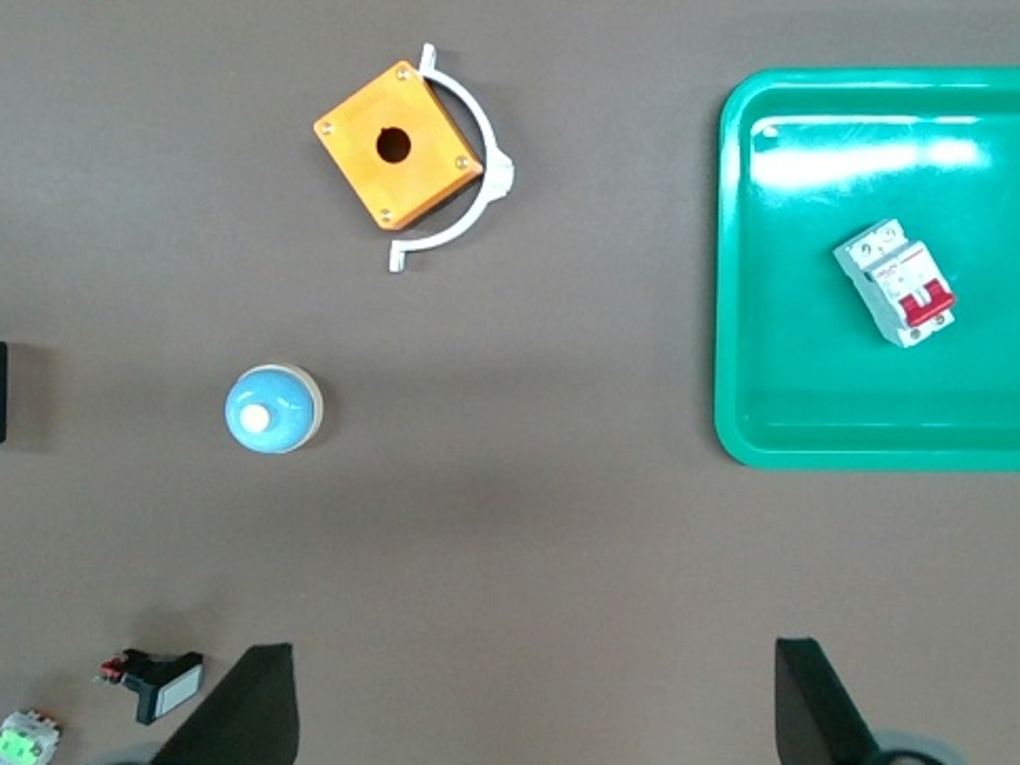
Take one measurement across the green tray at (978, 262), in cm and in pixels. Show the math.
Physical size ~ 26.0 cm
Opposite edges: (978, 70), (978, 468)
Apparent size = 468 - 70 = 398 px
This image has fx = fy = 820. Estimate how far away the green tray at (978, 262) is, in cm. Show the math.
Depth = focal length * physical size / apparent size = 820 * 26.0 / 398 = 53.6 cm
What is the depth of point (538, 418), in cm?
58.1
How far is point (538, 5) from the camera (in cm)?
54.0
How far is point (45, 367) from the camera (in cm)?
58.9
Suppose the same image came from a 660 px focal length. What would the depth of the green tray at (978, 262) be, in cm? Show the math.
Depth = focal length * physical size / apparent size = 660 * 26.0 / 398 = 43.1 cm
